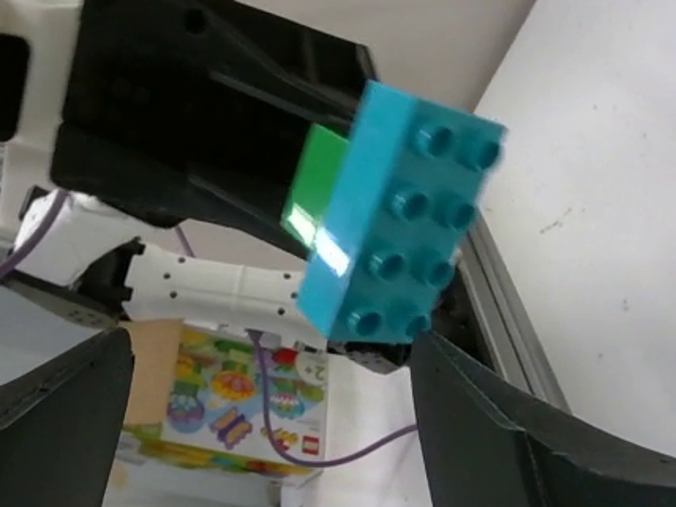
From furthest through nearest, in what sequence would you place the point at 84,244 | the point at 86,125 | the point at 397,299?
1. the point at 84,244
2. the point at 86,125
3. the point at 397,299

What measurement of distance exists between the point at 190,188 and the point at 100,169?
1.38 inches

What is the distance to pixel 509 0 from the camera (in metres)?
0.721

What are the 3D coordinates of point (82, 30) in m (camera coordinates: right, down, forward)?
(-0.086, -0.075, 0.202)

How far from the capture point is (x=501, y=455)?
8.6cm

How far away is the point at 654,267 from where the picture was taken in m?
0.434

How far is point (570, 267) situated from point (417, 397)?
0.415 m

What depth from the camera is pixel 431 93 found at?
783 mm

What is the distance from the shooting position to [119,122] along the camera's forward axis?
0.209m

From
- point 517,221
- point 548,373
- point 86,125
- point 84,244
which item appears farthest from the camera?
point 517,221

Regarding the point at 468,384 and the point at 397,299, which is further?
the point at 397,299

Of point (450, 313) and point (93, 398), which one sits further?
point (450, 313)

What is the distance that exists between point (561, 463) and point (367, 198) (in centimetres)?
8.5

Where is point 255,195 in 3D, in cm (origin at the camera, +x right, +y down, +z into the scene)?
(-2.6, -1.8, 19.0)

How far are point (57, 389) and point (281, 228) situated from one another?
0.093 meters

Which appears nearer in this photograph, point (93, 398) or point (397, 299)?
point (93, 398)

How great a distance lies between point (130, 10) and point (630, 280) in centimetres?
38.7

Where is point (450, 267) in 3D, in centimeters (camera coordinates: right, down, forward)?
(2.8, 0.4, 15.7)

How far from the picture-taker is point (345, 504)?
2.649ft

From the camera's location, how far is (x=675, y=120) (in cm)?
45.5

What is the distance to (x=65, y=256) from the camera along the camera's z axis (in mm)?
475

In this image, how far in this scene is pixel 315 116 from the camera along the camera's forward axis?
0.177 metres
